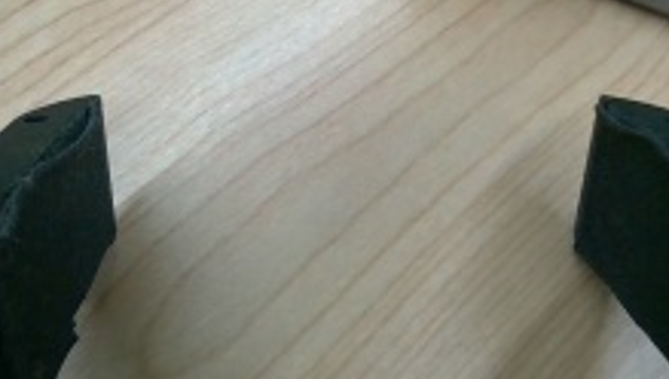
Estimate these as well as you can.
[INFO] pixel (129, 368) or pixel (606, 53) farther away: pixel (606, 53)
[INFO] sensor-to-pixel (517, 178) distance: 12.1cm
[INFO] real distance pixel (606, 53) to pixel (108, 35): 9.7cm
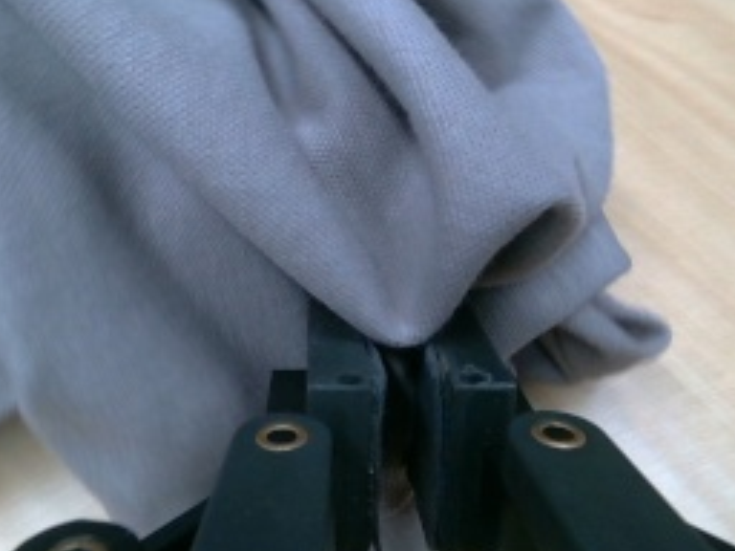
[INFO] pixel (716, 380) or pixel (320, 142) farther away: pixel (716, 380)
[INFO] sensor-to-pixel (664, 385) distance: 13.2cm
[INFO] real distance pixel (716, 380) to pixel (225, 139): 11.3cm
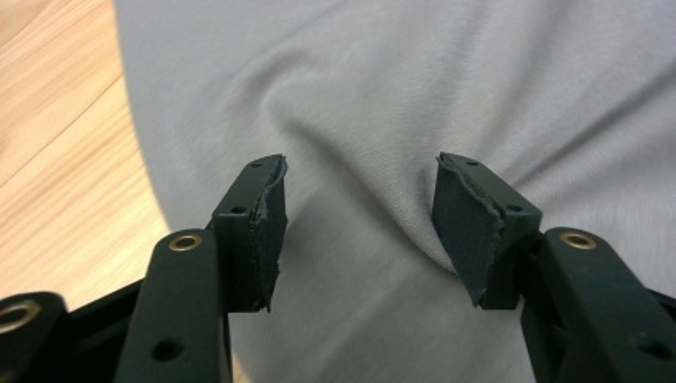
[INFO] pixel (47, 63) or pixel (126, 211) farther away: pixel (47, 63)
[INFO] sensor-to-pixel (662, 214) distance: 10.9cm
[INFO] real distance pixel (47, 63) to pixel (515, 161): 19.7cm
